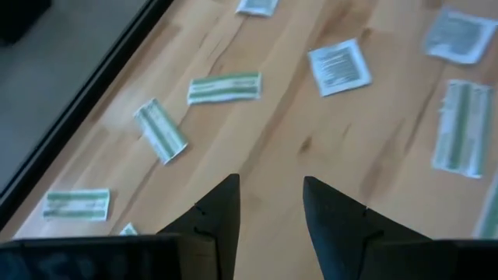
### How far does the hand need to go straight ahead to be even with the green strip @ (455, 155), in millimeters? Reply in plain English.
The gripper's remaining advance to be level with the green strip @ (455, 155) is 102 millimeters.

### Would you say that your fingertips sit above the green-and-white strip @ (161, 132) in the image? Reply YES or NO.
NO.

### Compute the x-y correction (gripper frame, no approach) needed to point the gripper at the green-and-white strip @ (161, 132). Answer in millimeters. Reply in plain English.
To center the green-and-white strip @ (161, 132) on the tool axis, the gripper moves 116 millimeters left and 35 millimeters down.

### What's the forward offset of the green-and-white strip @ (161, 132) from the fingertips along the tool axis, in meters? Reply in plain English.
For the fingertips to be even with the green-and-white strip @ (161, 132), the arm must advance 0.19 meters.

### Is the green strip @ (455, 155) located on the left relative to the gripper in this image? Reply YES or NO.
NO.

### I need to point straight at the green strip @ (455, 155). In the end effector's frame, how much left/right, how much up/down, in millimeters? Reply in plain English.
The in-plane displacement from the gripper axis to the green strip @ (455, 155) amounts to 165 millimeters right and 29 millimeters down.

